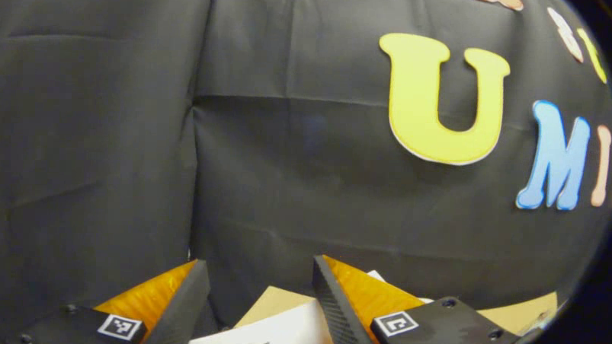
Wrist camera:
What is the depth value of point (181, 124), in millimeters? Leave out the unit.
622
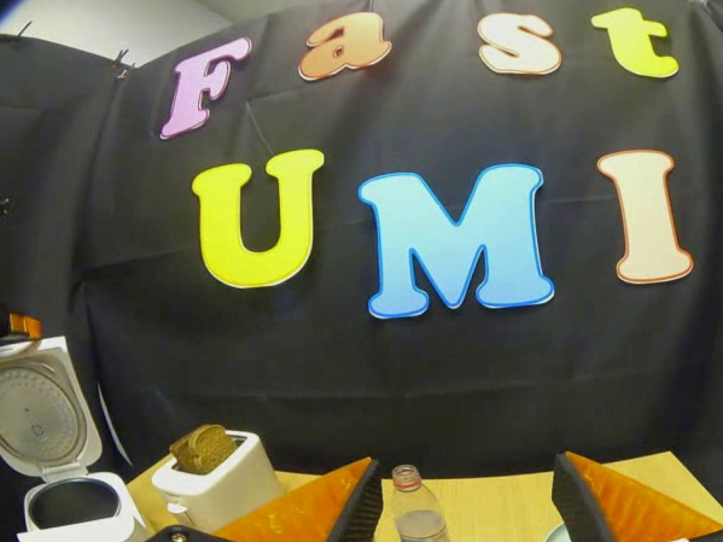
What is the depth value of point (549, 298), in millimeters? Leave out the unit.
644
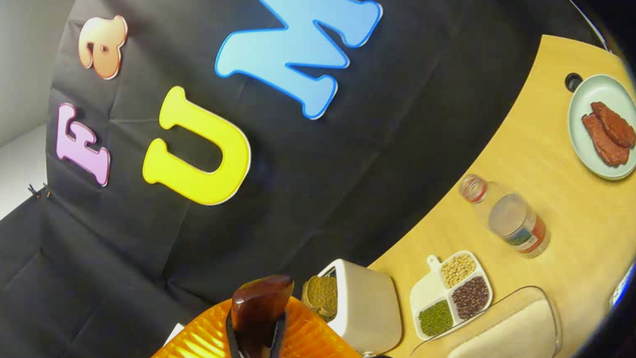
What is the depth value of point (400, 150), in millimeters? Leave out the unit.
578
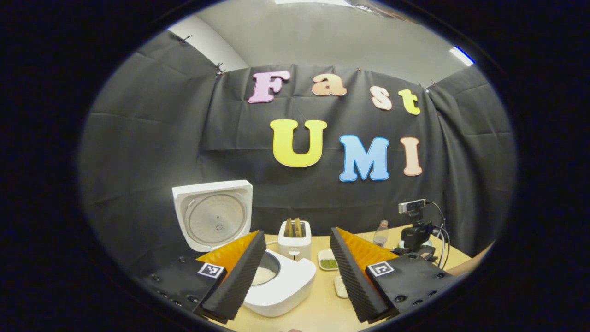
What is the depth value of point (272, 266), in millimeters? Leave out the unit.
424
